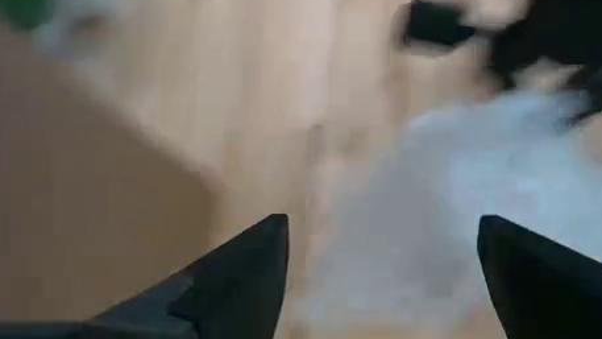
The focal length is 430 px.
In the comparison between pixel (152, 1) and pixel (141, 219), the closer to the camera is pixel (141, 219).
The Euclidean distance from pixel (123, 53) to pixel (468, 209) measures 37.5 centimetres.
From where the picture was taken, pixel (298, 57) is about 40.2 centimetres away.
